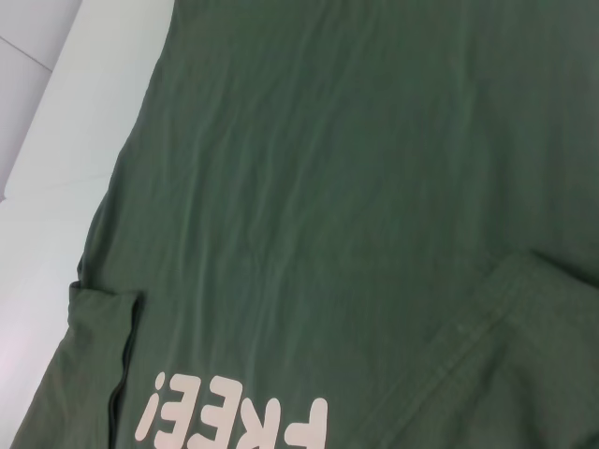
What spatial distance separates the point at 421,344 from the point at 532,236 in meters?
0.083

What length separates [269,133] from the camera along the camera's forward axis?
0.478 metres

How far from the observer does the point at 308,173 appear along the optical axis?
1.402 ft

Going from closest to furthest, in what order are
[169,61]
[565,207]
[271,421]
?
[565,207] < [271,421] < [169,61]

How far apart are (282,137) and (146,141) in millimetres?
203

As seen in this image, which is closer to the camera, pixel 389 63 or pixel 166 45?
pixel 389 63

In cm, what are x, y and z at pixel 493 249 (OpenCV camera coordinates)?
(10.3, 1.2, 31.1)

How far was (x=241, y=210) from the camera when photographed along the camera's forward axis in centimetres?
45.7

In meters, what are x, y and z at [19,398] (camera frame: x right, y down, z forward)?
(-0.275, 0.166, 0.550)

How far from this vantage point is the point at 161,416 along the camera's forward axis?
1.366ft

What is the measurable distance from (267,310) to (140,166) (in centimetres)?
26.8

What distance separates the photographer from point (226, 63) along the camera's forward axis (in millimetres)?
568

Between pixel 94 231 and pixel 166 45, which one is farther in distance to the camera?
pixel 166 45

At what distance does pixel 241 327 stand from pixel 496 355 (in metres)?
0.184

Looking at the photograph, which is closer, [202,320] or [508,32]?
[508,32]

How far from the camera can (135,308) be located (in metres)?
0.490

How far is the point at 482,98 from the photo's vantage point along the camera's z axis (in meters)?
0.358

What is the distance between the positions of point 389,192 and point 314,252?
0.066m

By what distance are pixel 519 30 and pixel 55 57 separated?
76.6 centimetres

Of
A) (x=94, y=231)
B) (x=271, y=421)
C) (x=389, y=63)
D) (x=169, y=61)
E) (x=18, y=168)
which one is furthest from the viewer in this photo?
(x=18, y=168)

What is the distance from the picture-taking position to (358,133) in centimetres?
41.2

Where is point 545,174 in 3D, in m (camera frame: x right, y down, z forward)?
(0.130, -0.028, 0.311)

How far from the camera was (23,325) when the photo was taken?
0.606 meters
